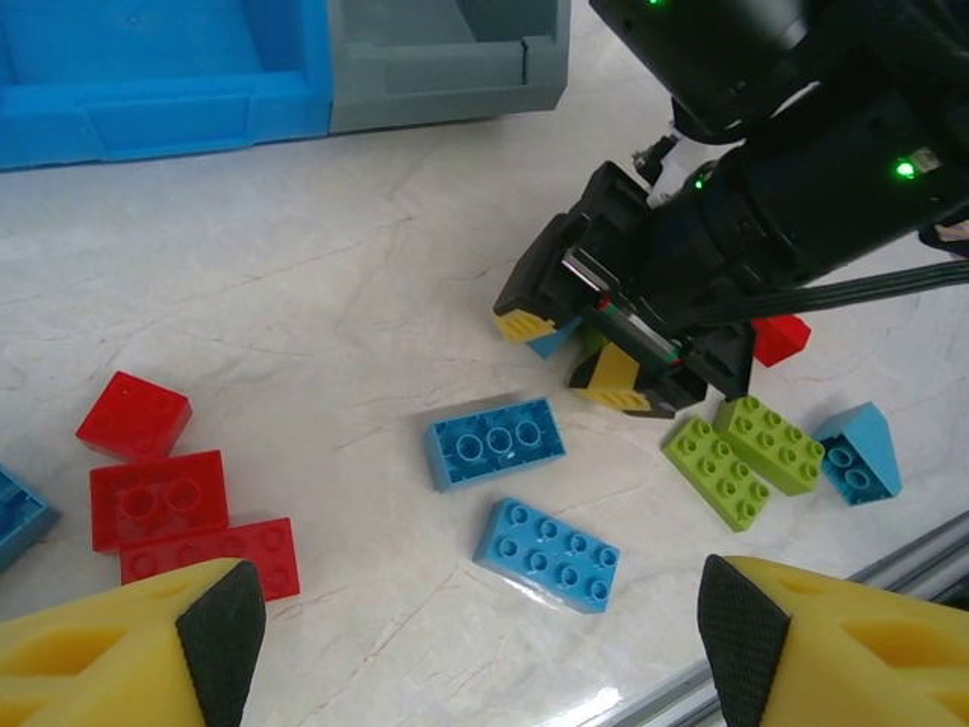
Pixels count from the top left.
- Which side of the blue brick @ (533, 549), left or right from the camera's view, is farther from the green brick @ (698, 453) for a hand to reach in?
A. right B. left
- B.
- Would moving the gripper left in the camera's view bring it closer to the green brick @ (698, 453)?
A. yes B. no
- B.
